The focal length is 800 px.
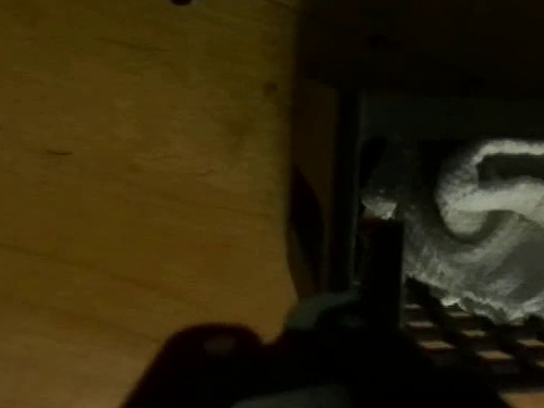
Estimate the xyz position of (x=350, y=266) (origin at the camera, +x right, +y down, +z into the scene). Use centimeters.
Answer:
(2.0, 1.6, 20.2)

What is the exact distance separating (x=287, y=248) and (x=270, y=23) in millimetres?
92

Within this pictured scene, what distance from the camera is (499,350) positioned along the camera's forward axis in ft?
0.747

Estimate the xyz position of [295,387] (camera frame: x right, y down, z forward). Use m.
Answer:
(0.004, 0.026, 0.116)

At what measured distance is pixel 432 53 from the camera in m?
0.322

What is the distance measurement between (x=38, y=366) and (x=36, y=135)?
0.091 m

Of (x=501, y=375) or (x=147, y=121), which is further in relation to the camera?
(x=147, y=121)

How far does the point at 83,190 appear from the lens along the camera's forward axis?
0.327 meters

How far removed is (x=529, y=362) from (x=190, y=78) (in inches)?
6.79

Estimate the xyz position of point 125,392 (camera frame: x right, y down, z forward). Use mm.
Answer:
(-57, 75, 345)

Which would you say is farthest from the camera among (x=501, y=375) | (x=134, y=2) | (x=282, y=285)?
(x=282, y=285)

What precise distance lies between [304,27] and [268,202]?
0.072 metres

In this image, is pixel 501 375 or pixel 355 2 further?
pixel 355 2

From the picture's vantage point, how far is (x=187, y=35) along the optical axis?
31.7 centimetres

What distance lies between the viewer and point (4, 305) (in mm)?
335

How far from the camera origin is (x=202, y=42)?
0.317 m

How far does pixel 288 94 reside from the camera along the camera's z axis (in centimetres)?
32.3

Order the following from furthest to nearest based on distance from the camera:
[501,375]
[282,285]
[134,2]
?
[282,285] → [134,2] → [501,375]

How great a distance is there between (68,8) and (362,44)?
0.111 metres

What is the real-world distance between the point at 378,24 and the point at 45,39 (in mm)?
126

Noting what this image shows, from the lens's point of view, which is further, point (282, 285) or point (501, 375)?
point (282, 285)

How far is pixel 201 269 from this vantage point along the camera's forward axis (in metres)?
0.336

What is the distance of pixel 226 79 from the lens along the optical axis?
32.1 cm
